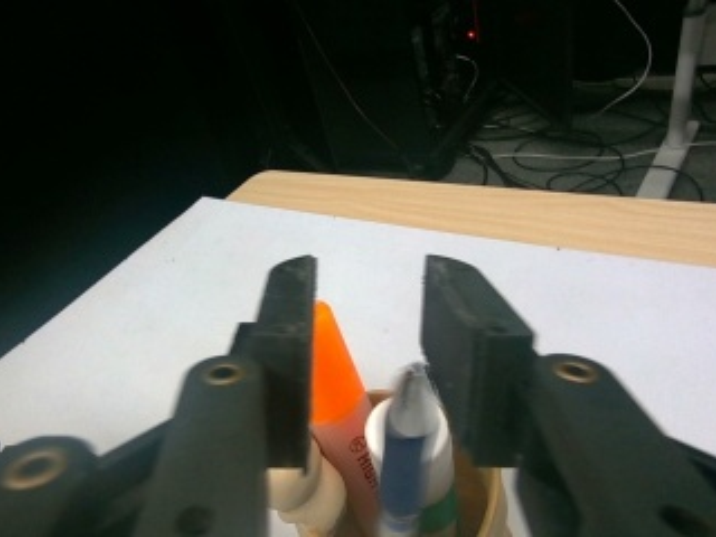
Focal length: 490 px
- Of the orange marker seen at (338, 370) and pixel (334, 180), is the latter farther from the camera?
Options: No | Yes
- Yes
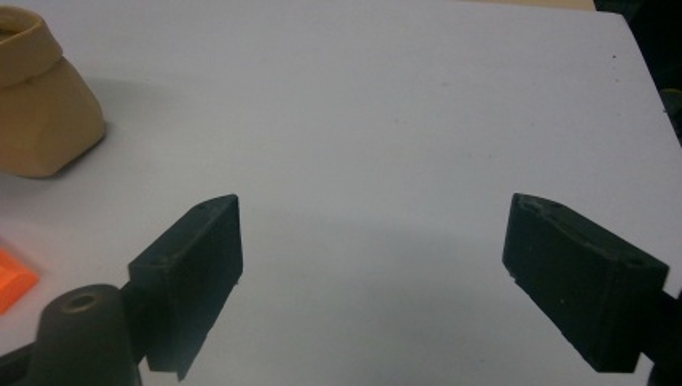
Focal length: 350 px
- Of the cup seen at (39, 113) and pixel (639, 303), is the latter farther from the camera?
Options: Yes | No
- No
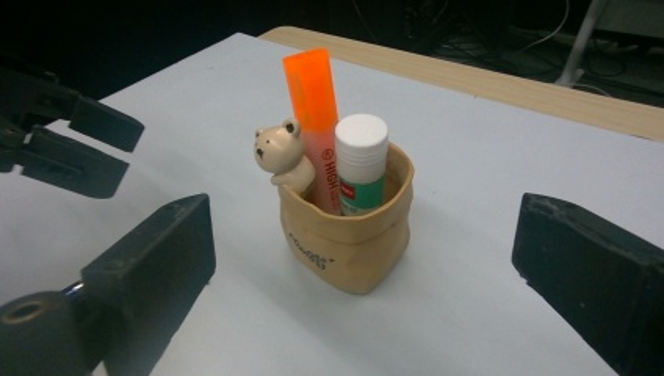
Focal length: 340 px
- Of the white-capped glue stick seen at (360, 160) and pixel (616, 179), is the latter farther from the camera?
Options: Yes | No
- Yes
